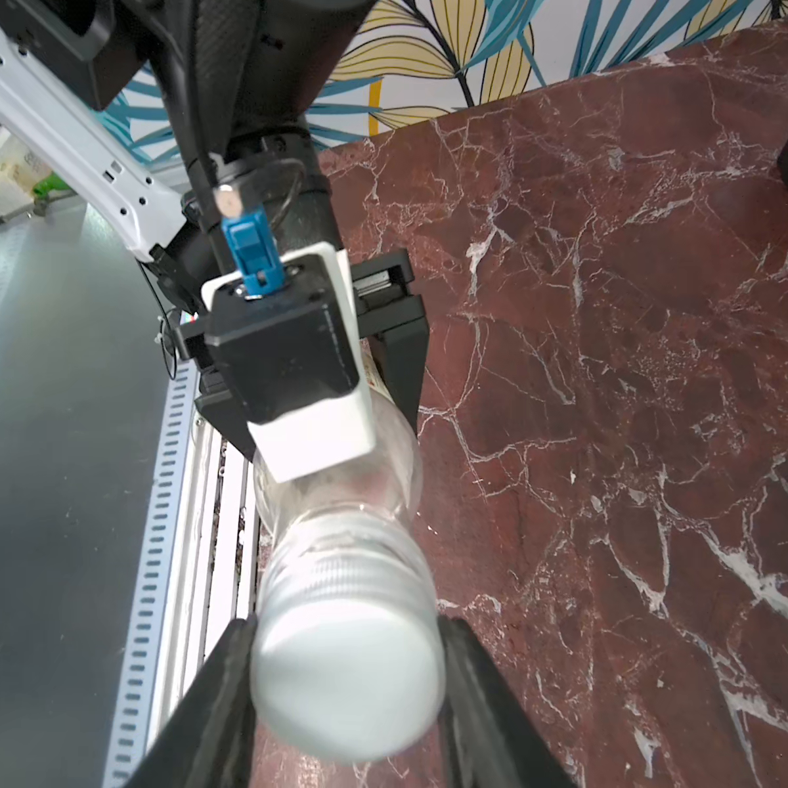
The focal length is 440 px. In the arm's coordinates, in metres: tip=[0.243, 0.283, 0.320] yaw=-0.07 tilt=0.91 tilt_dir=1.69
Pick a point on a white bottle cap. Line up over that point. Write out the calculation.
White bottle cap: pixel (345, 688)
Spot straight below the gripper: (353, 640)
Error right in the picture ≈ 0.002 m
Error up in the picture ≈ -0.006 m
Picture right, in the arm's axes = (cos(yaw), sin(yaw)) = (cos(-0.07), sin(-0.07)) = (0.998, -0.070)
Picture up, in the arm's axes = (-sin(yaw), cos(yaw)) = (0.070, 0.998)
Move = error right × picture right + error up × picture up = 0.002 × (0.998, -0.070) + (-0.006) × (0.070, 0.998) = (0.002, -0.006) m
New position = tip + move = (0.243, 0.283) + (0.002, -0.006) = (0.245, 0.277) m
Distance to move = √(0.002² + (-0.006)²) = 0.006 m
Lined up to begin with (within 0.02 m)? 0.006 < 0.02, so yes
